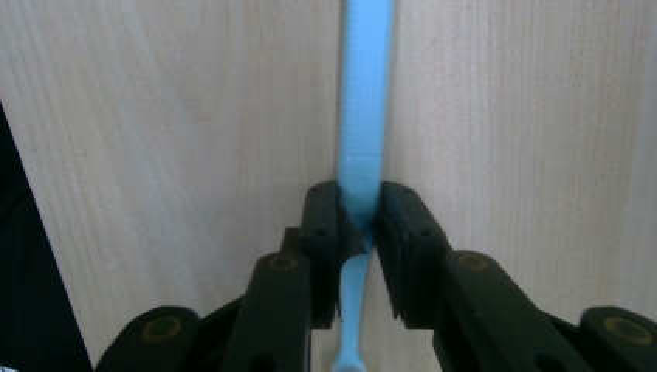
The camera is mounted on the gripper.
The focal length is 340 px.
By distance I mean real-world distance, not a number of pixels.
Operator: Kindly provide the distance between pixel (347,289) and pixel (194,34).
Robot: 9 cm
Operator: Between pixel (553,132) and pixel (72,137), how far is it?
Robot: 15 cm
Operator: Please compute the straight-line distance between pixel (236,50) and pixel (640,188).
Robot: 14 cm
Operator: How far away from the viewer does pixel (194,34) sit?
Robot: 10 cm
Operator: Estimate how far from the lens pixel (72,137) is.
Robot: 11 cm
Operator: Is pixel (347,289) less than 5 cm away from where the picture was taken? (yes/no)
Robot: No
